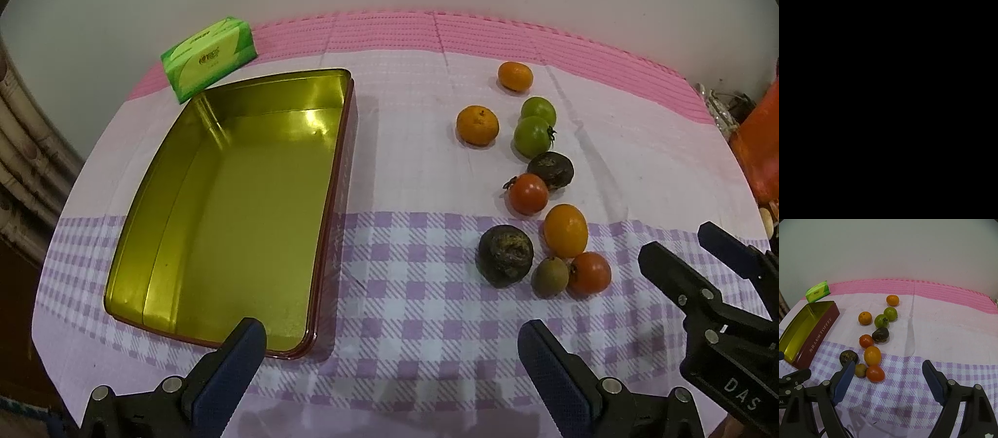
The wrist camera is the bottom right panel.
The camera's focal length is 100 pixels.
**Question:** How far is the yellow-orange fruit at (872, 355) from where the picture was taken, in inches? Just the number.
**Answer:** 7.2

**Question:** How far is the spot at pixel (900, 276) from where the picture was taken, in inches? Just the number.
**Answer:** 18.0

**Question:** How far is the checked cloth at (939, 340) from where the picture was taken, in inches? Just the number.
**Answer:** 8.9

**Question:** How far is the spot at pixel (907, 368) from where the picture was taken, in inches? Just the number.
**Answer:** 7.3

